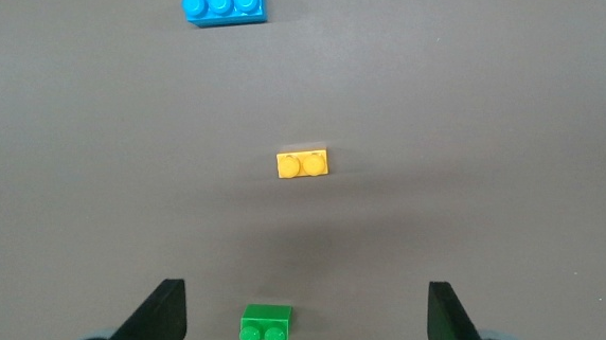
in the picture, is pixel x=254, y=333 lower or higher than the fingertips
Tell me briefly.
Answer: In the picture, pixel x=254, y=333 appears lower than the fingertips.
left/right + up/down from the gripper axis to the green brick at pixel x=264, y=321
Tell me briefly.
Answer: You'd move 8.3 cm to the left and 21.5 cm down.
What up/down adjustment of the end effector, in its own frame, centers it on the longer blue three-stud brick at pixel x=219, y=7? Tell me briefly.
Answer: You'd move 18.5 cm up.
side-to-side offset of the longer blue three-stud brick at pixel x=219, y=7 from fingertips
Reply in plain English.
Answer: 12.8 cm to the left to line up with the longer blue three-stud brick at pixel x=219, y=7.
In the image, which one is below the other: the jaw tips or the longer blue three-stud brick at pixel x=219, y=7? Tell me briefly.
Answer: In the image, the jaw tips are below the longer blue three-stud brick at pixel x=219, y=7.
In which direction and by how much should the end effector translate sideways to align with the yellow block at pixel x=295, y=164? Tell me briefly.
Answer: From here, 4.0 cm to the left.
